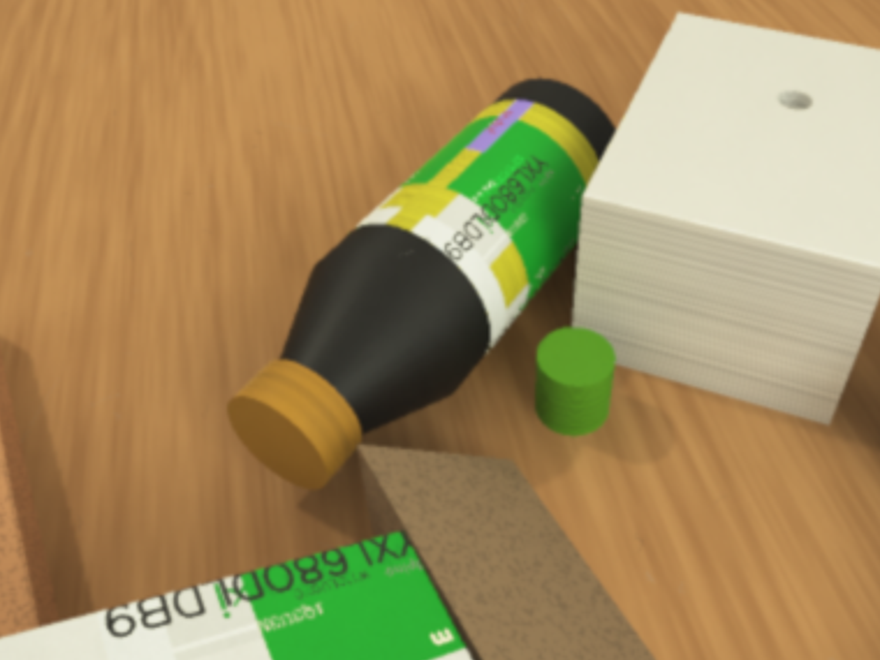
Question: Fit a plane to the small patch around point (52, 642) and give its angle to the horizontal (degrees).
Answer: Approx. 18°.

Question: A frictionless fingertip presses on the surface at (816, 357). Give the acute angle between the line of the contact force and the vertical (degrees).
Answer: Approx. 90°.

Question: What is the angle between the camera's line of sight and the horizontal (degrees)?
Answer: Approx. 47°.

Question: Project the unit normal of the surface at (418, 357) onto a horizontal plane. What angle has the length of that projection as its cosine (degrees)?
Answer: Approx. 24°.

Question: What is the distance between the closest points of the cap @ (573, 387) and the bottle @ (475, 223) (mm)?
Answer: Approx. 11 mm.

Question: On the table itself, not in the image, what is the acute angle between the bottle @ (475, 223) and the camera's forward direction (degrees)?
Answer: Approx. 36°.

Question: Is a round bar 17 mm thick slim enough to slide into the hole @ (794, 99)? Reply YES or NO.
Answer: NO.

